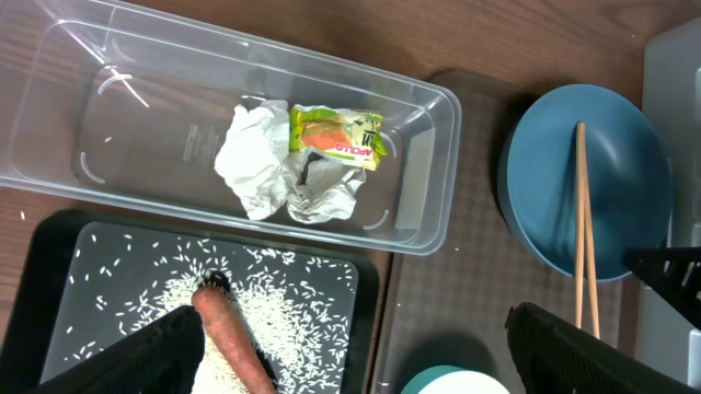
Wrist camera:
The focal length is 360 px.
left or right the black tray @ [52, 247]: left
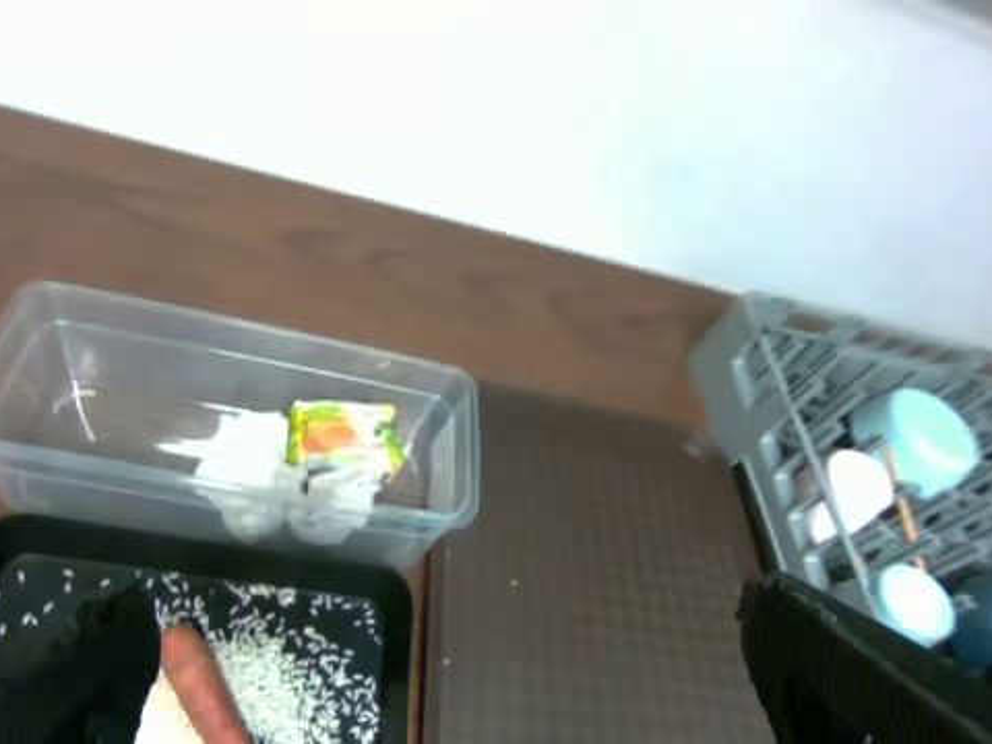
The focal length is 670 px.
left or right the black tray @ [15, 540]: left
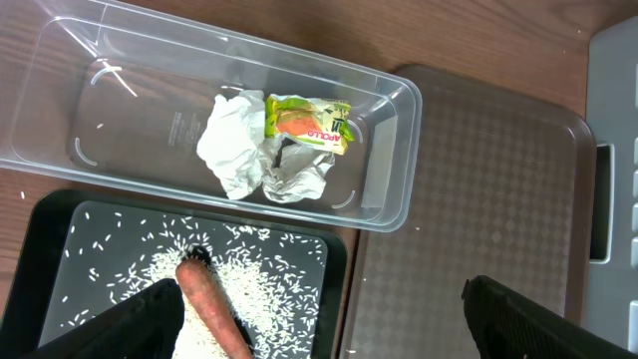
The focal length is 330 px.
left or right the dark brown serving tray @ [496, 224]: right
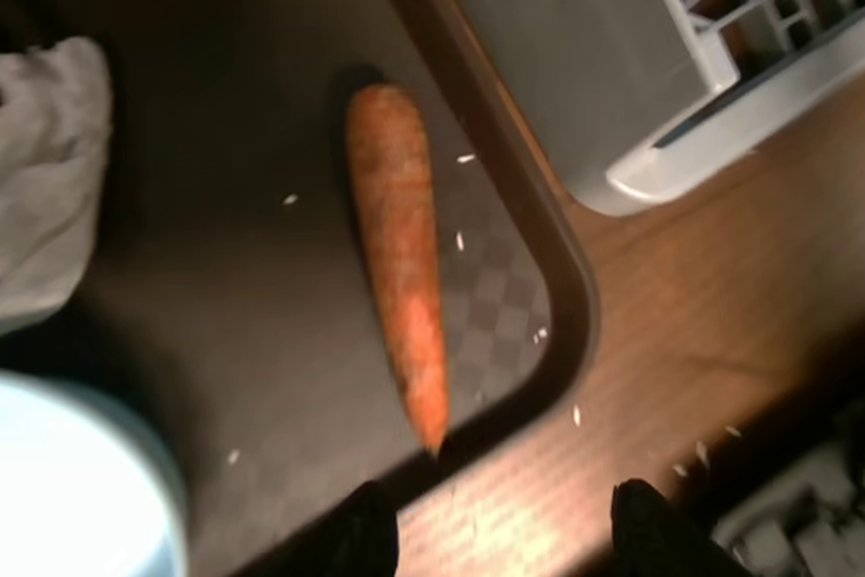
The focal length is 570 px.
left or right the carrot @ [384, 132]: left
